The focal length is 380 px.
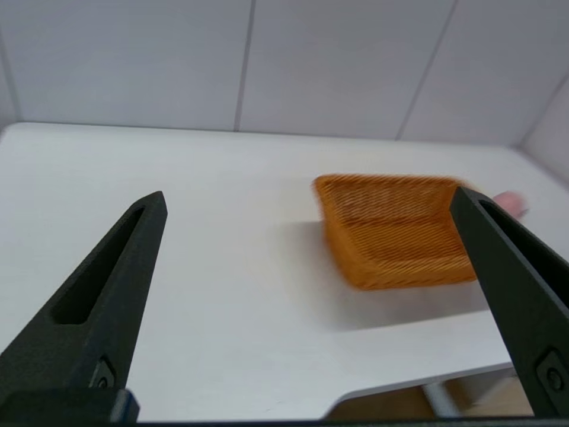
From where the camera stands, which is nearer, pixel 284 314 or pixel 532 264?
pixel 532 264

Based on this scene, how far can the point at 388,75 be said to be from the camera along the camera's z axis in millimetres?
703

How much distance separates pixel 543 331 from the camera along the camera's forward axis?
0.08 m

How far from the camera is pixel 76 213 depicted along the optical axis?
46.7 cm

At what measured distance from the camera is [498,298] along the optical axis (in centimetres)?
9.6

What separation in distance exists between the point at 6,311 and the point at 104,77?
374 mm

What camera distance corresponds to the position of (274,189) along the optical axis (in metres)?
0.58

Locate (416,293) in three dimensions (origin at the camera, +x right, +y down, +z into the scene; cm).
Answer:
(16.2, 9.8, 46.8)

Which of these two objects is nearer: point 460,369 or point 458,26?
point 460,369

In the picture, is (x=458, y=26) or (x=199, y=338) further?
(x=458, y=26)

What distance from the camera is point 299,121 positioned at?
2.364 feet

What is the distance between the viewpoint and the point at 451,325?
0.44 m

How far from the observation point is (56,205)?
47.0 centimetres

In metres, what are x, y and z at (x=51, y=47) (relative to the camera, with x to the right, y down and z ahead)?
(-0.326, -0.233, 0.535)

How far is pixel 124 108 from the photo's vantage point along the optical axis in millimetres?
619

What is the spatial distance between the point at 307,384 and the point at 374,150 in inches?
19.98

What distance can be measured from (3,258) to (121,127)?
30.0 cm

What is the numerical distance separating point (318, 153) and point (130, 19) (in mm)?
359

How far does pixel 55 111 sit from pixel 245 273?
1.360 ft

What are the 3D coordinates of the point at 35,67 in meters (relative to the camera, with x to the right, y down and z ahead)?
(-0.356, -0.208, 0.546)

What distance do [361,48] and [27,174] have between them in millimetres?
546

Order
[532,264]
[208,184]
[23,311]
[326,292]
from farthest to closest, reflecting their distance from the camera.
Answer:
1. [208,184]
2. [326,292]
3. [23,311]
4. [532,264]

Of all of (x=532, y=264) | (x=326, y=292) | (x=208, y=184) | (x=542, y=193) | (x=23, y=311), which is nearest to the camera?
(x=532, y=264)
